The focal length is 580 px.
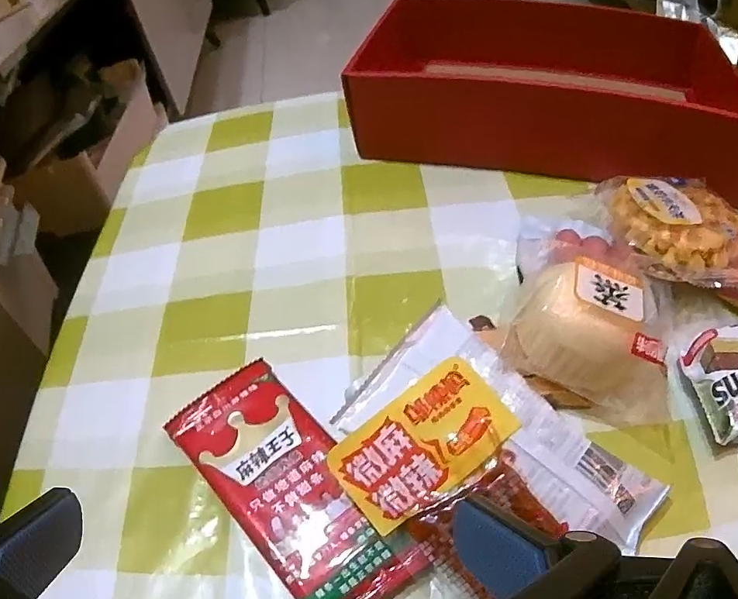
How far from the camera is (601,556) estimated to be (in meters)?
0.088

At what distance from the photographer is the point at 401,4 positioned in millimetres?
468

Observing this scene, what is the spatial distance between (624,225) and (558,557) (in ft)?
0.764

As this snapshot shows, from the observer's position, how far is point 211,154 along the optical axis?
441 millimetres

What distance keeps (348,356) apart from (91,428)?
143mm

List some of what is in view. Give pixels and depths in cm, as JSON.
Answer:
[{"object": "red sachet", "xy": [299, 493], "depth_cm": 23.4}, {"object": "yellow label", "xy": [420, 448], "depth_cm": 22.1}, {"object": "green-checked table", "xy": [212, 276], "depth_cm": 34.4}, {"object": "red box", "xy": [553, 109], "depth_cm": 33.3}, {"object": "wrapped bun", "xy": [587, 327], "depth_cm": 23.1}]

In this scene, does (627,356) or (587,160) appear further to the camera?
(587,160)

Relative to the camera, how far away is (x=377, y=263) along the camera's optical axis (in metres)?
0.332

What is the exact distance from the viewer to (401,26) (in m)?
0.463

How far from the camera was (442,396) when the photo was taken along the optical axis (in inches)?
9.00

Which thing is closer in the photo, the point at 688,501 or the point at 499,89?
the point at 688,501

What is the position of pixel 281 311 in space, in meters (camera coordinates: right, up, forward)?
(-0.048, -0.007, 0.317)

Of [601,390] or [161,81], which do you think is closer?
[601,390]

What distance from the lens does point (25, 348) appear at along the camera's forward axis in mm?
350

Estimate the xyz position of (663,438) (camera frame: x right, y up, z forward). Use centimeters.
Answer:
(14.0, -6.0, 24.1)

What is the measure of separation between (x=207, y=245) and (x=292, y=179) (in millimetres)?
79

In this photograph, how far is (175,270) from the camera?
35.2 centimetres

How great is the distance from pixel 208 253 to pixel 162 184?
0.107 m
